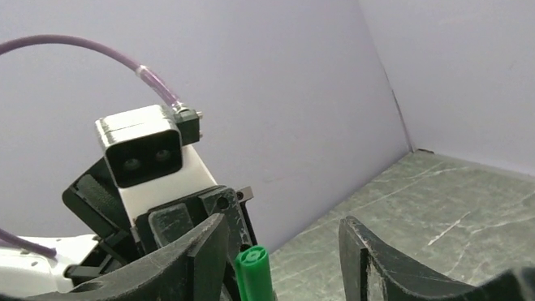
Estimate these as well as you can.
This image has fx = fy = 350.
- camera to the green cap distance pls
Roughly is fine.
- 14 cm
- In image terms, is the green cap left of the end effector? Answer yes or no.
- yes
